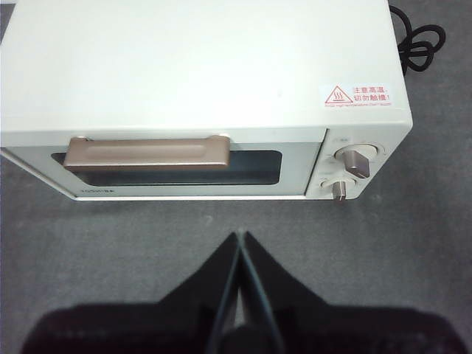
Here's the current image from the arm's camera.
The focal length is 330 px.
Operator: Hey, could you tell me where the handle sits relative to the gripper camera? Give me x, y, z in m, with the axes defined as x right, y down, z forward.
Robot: (-0.050, -0.017, 0.266)
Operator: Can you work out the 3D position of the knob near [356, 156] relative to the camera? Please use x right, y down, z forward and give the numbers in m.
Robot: (0.101, -0.017, 0.293)
